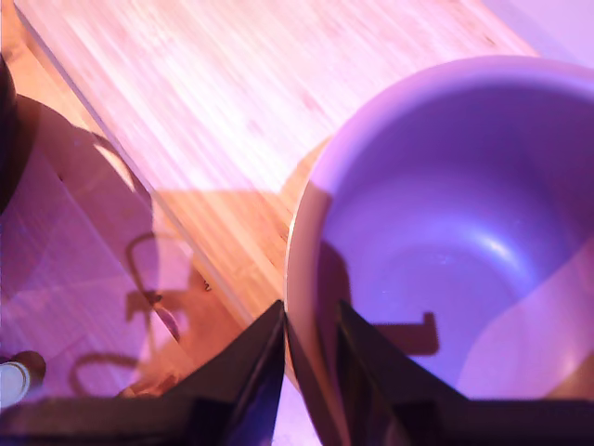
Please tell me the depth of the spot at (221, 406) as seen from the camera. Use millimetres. 68 millimetres
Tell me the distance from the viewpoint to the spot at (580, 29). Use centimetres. 35.9 centimetres
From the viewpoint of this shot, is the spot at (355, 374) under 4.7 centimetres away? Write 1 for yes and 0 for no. 0
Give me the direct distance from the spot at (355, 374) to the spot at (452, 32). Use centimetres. 30.7 centimetres
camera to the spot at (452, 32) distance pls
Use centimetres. 32.5 centimetres
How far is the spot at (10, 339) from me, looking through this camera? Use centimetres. 34.6 centimetres
